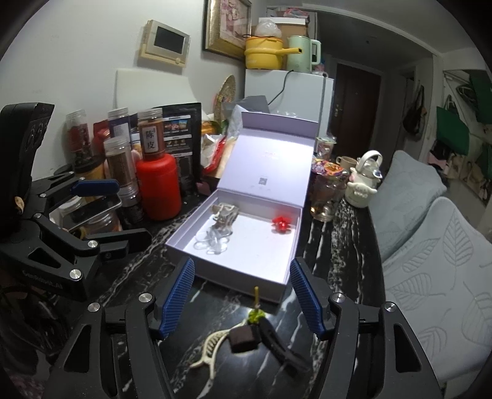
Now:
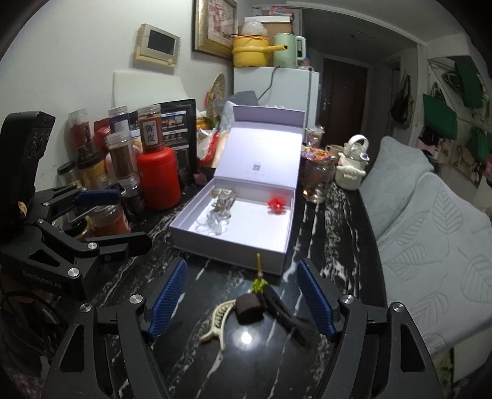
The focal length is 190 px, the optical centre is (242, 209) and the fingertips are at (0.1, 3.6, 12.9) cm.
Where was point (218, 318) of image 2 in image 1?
[210, 347]
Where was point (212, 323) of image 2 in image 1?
[204, 352]
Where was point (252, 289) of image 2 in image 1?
[248, 319]
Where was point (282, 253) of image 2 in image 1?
[282, 284]
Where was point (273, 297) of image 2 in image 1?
[268, 330]
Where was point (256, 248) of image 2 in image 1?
[255, 277]
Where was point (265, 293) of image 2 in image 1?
[260, 326]
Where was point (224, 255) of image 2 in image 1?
[221, 278]
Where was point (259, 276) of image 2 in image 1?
[256, 307]
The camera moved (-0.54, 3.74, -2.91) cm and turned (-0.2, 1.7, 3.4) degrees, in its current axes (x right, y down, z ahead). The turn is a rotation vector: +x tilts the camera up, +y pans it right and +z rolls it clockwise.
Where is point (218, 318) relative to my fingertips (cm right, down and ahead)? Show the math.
Same point in image 1: (210, 347)
Lens distortion: too large to triangulate
Estimated depth ≈ 23.9 cm
Right of the camera ≈ -3.5 cm
Down from the camera ≈ 15.8 cm
Offset = (right, down, depth) - fingertips = (-3.5, 15.8, 23.9) - (0.1, 3.6, 12.9) = (-3.6, 12.2, 11.0) cm
Between the fingers? no
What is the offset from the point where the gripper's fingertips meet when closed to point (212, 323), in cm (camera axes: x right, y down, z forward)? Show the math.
Same point in image 1: (204, 352)
Lens distortion: too large to triangulate
Estimated depth ≈ 22.5 cm
Right of the camera ≈ -4.1 cm
Down from the camera ≈ 15.8 cm
Offset = (right, down, depth) - fingertips = (-4.1, 15.8, 22.5) - (0.1, 3.6, 12.9) = (-4.2, 12.2, 9.6) cm
Between the fingers? no
